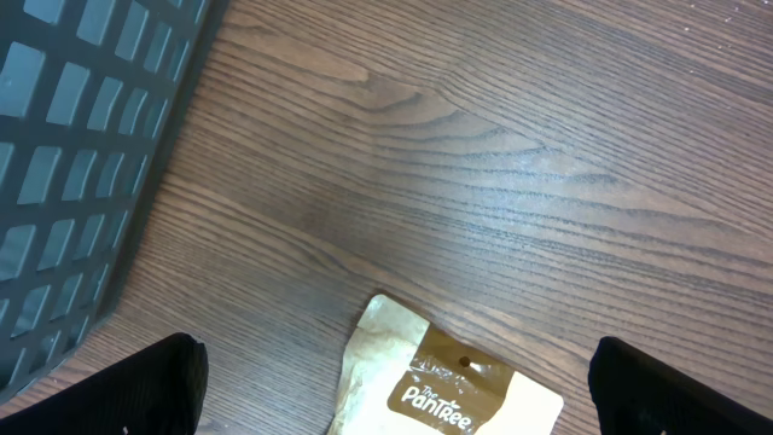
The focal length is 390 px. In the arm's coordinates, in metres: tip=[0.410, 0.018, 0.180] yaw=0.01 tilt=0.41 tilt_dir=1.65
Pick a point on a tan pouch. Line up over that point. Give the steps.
Tan pouch: at (423, 386)
Going straight down, the gripper lands at: (394, 254)
Gap right in the image: about 0.021 m
Gap up in the image: about -0.088 m
Image right, in the arm's axes = (cos(yaw), sin(yaw)) = (cos(0.01), sin(0.01)) = (1.000, 0.010)
Image up, in the arm's axes = (-sin(yaw), cos(yaw)) = (-0.010, 1.000)
Move = gap right * image right + gap up * image up = 0.021 * (1.000, 0.010) + (-0.088) * (-0.010, 1.000) = (0.022, -0.088) m
Target = tip + move = (0.410, 0.018) + (0.022, -0.088) = (0.432, -0.070) m
Distance to move = sqrt(0.022^2 + (-0.088)^2) = 0.091 m
Lined up before the move (within 0.02 m)? 0.091 >= 0.02, so no
